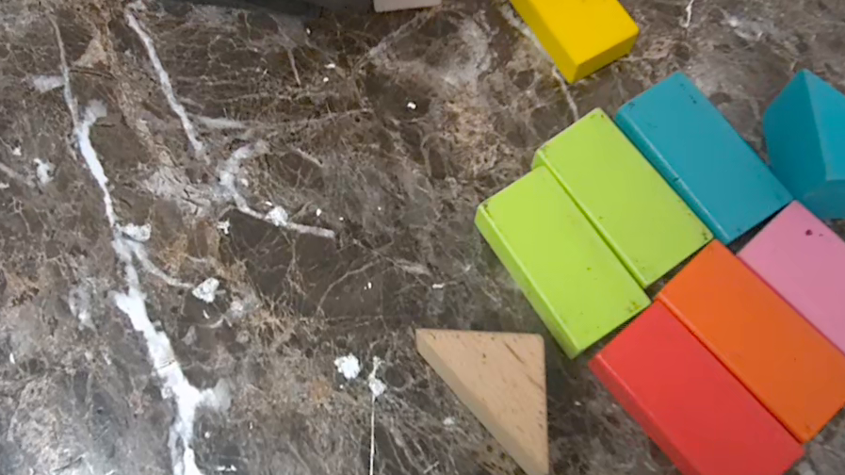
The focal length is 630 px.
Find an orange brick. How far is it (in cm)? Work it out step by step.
Location: (759, 339)
Endpoints: (730, 370), (791, 307)
Span in the image = sqrt((791 - 730)^2 + (370 - 307)^2) = 88 px
True span ≈ 2.9 cm
Depth = focal length * true span / span in the image = 630 * 2.9 / 88 = 20.8 cm
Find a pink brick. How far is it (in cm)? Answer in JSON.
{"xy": [841, 299], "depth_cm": 20.8}
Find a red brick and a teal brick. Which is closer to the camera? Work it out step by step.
Red brick: pixel (698, 405), depth ≈ 20.3 cm
Teal brick: pixel (702, 155), depth ≈ 22.8 cm
Comparison: 20.3 < 22.8
Answer: red brick
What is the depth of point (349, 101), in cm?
26.8
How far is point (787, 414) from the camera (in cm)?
19.9
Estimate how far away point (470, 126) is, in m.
0.258
